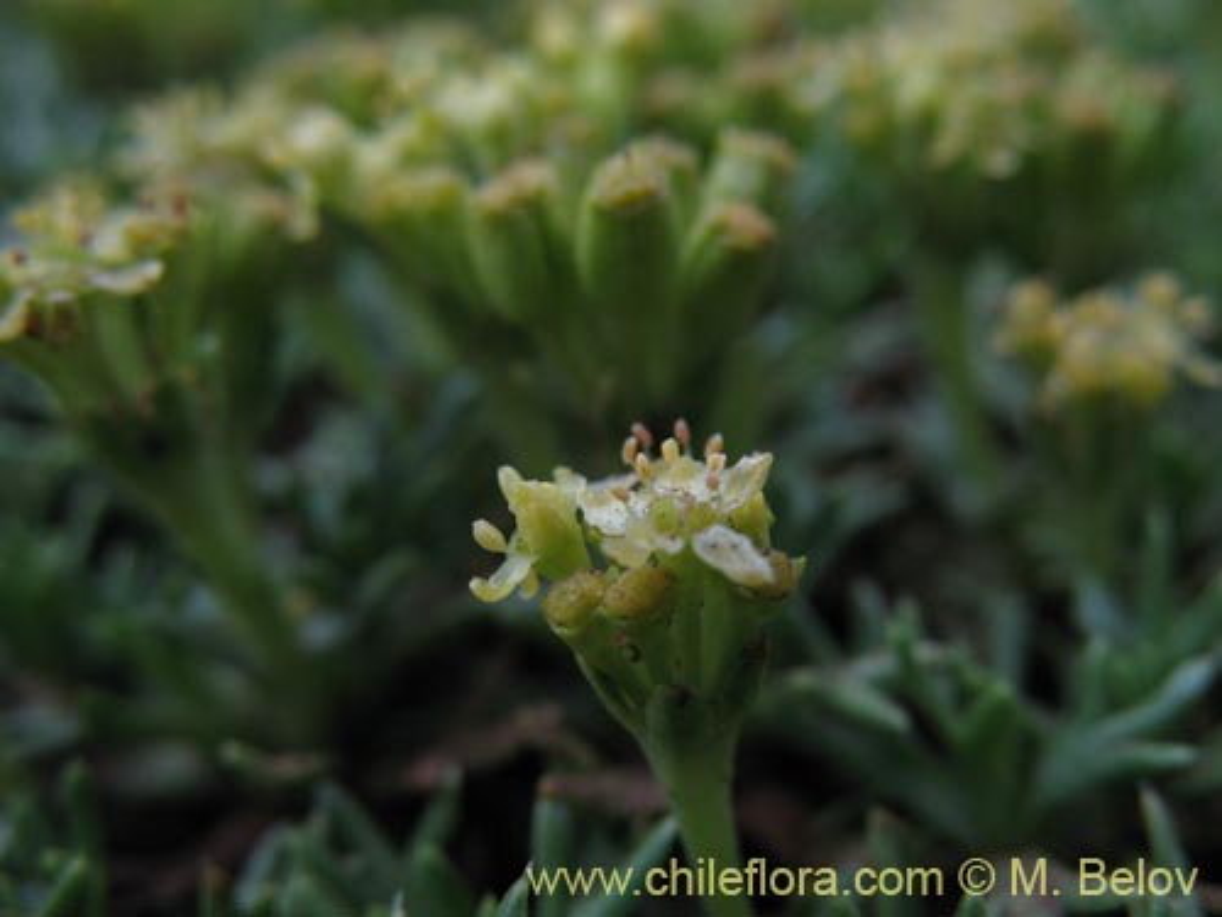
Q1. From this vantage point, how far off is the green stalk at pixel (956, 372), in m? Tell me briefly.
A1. Maybe 0.086 meters.

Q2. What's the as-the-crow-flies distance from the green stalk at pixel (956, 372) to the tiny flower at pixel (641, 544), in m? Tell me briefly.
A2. Approximately 0.031 meters.

